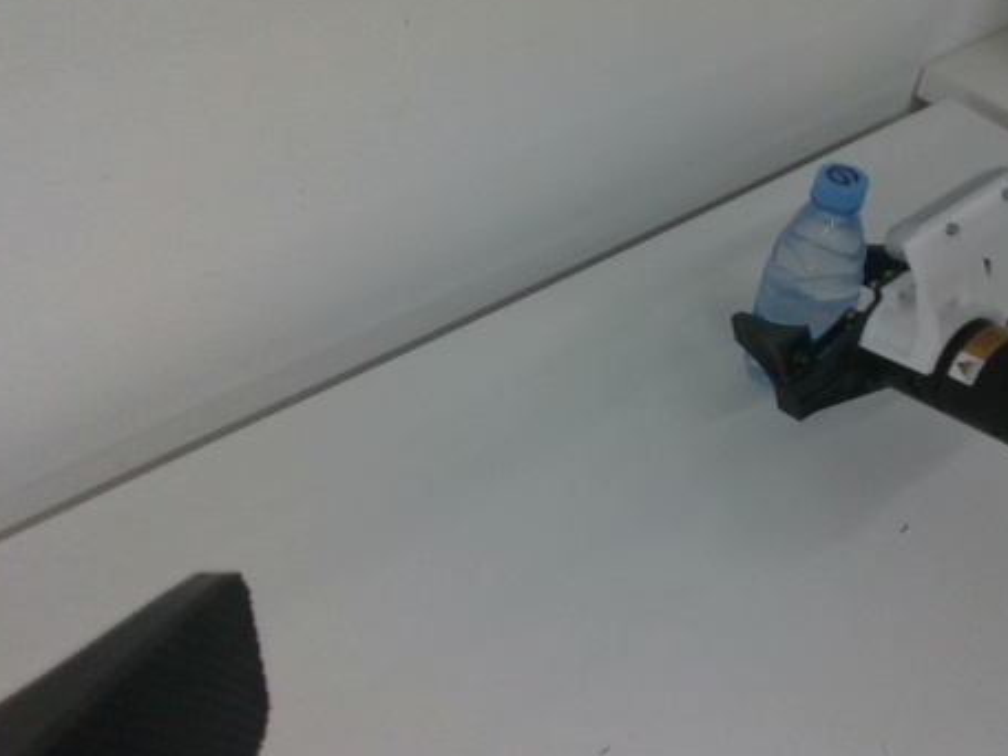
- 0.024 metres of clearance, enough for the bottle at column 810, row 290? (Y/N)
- N.
